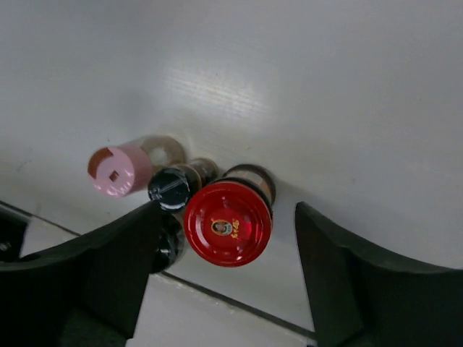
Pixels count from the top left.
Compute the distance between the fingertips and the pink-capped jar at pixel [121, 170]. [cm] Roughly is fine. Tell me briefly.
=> 14 centimetres, roughly.
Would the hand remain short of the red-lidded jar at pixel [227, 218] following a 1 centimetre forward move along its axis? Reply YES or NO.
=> YES
